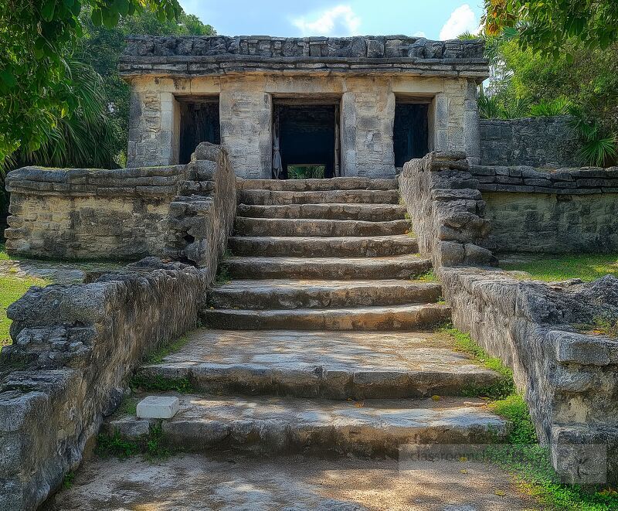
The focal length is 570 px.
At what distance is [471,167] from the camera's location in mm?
8344

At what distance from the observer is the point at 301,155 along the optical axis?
792 inches

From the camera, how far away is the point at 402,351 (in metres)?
4.54

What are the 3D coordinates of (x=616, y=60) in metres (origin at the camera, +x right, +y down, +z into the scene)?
(5.91, -3.74, 11.02)

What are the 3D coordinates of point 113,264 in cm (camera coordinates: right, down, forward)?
(-287, 12, 844)

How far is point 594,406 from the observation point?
2.87 m

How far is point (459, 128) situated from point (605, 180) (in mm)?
4337

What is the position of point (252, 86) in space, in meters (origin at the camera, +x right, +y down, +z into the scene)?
(-1.20, -3.55, 12.09)

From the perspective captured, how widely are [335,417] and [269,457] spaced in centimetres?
45

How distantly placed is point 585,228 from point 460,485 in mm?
7022

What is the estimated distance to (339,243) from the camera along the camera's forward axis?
280 inches

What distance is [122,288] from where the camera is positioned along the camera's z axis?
142 inches

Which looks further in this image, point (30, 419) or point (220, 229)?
point (220, 229)

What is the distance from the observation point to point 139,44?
39.8 ft

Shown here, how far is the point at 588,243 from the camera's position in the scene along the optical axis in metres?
8.71

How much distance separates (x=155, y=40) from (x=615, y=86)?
31.0 feet

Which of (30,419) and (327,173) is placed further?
(327,173)

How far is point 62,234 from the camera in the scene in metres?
8.77

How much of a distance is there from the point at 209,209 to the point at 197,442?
3297 mm

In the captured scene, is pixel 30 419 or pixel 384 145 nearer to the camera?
pixel 30 419

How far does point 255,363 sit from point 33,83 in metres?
3.08

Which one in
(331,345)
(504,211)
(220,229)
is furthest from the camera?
(504,211)

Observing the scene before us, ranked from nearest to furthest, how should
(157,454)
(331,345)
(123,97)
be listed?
1. (157,454)
2. (331,345)
3. (123,97)
